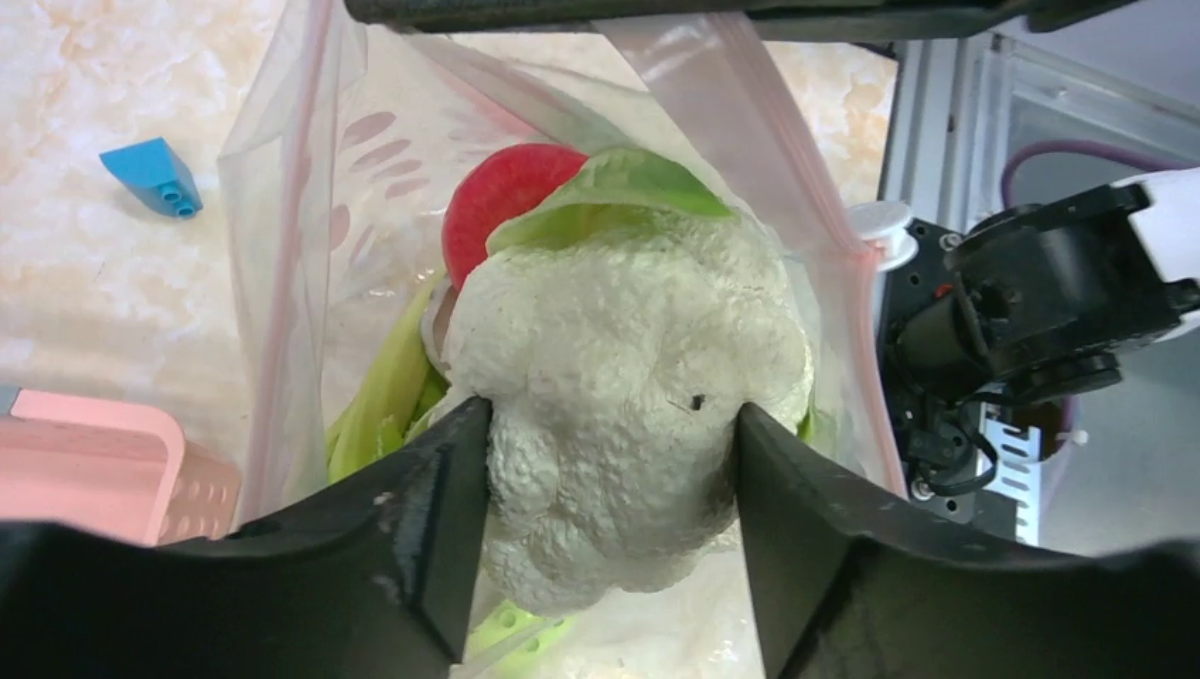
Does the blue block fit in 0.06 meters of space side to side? yep
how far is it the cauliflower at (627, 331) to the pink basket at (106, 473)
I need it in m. approx. 0.318 meters
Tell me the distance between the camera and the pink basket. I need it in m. approx. 0.304 meters
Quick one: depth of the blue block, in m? approx. 0.327 meters
